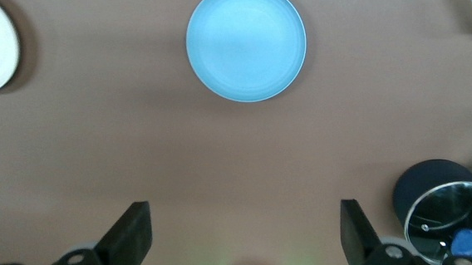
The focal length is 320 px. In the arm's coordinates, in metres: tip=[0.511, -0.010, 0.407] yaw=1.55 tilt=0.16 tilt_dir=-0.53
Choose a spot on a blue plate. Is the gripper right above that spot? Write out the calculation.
Blue plate: pixel (246, 40)
Going straight down, the gripper lands at: (277, 63)
Gap right in the image ~ -0.053 m
Gap up in the image ~ 0.039 m
Image right, in the arm's axes = (cos(yaw), sin(yaw)) = (cos(1.55), sin(1.55)) = (0.021, 1.000)
Image up, in the arm's axes = (-sin(yaw), cos(yaw)) = (-1.000, 0.021)
Move = gap right * image right + gap up * image up = -0.053 * (0.021, 1.000) + 0.039 * (-1.000, 0.021) = (-0.040, -0.052) m
Target = tip + move = (0.511, -0.010) + (-0.040, -0.052) = (0.471, -0.062) m
Length of the move = sqrt((-0.040)**2 + (-0.052)**2) = 0.066 m
Lined up (within 0.02 m)? 0.066 >= 0.02, so no
